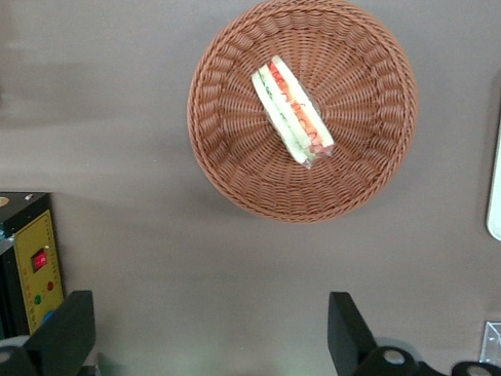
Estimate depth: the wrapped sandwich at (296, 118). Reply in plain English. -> Roughly 46.5cm from the viewpoint.
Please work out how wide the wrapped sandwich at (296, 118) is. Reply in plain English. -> Best guess: 5.2cm.
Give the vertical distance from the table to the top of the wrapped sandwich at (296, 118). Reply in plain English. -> Its top is 13.0cm up.
